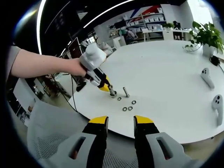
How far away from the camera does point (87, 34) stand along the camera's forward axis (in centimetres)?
408.3

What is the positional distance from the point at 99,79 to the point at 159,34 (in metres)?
4.710

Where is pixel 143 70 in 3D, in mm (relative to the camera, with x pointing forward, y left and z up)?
(442, -158, 83)

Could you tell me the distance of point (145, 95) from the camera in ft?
0.995

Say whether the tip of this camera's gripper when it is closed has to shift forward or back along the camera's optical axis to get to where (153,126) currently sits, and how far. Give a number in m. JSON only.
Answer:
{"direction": "back", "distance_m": 0.054}

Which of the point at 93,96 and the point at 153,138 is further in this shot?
the point at 93,96

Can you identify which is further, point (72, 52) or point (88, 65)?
point (72, 52)

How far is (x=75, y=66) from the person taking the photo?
224 mm

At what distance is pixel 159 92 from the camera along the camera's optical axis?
283 millimetres

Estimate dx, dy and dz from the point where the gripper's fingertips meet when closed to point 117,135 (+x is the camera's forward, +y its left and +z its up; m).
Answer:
(0.092, 0.013, -0.129)

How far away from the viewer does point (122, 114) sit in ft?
0.914

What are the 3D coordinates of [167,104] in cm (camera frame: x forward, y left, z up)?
(22.7, -18.9, -7.6)

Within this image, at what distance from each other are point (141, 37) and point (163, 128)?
15.902ft

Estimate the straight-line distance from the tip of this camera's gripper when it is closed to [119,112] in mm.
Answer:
175

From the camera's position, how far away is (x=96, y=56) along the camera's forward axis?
0.683ft

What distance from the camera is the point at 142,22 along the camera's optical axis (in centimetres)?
328.3

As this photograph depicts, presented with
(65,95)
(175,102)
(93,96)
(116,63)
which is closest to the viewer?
(175,102)

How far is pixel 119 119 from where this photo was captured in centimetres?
26.6

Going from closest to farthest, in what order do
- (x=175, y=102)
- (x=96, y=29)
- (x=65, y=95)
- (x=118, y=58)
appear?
(x=175, y=102) < (x=118, y=58) < (x=65, y=95) < (x=96, y=29)

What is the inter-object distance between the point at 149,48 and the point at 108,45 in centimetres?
189.4

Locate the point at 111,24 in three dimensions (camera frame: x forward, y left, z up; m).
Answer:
(3.915, 0.439, 4.092)

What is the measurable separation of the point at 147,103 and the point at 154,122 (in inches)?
3.50

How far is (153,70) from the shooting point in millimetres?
405

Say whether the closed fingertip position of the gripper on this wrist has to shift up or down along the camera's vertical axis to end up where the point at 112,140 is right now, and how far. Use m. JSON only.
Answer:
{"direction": "down", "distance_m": 0.147}

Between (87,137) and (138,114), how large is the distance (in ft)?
0.769

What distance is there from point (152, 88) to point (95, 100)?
311 mm

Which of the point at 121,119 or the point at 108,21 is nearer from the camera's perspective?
the point at 121,119
